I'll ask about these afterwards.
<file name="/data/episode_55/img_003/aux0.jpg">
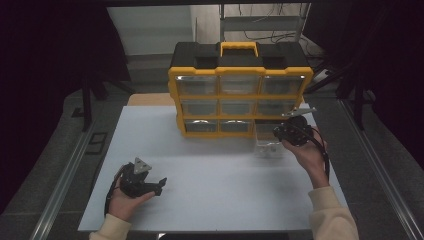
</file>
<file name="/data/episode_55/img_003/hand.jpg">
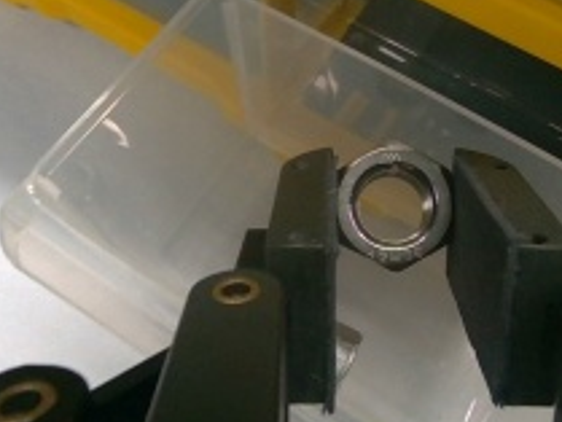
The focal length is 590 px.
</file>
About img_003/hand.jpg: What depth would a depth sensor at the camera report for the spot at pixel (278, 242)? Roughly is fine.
79mm

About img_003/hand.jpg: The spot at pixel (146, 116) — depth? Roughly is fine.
144mm

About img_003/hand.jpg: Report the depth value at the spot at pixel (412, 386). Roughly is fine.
203mm

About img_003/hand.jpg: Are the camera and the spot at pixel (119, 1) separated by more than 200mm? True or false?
true

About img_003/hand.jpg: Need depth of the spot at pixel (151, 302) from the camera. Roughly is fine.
94mm

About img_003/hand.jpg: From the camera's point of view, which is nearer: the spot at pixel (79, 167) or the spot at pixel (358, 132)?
the spot at pixel (79, 167)

